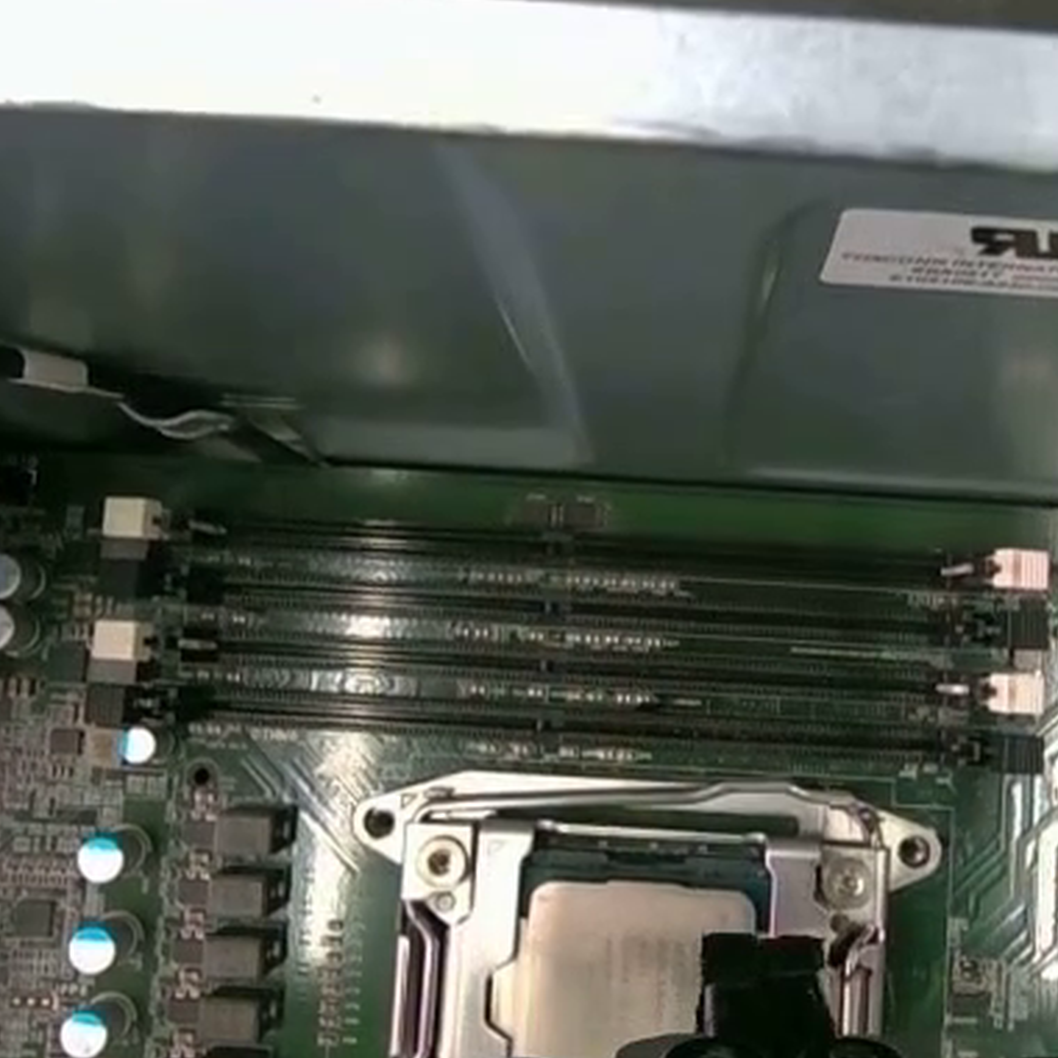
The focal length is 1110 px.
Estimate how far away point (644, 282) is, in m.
0.10
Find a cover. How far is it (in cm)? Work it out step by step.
Position in the image: (449, 964)
Endpoints: (399, 939), (911, 890)
Span in pixels = √((911 − 399)² + (939 − 890)²) = 514 px
True span ≈ 8.9 cm
Distance = focal length × true span / span in pixels = 1110 × 8.9 / 514 = 19.2 cm
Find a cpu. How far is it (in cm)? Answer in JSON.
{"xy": [597, 970], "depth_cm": 18.5}
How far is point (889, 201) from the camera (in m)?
0.08
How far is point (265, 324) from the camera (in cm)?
13.3
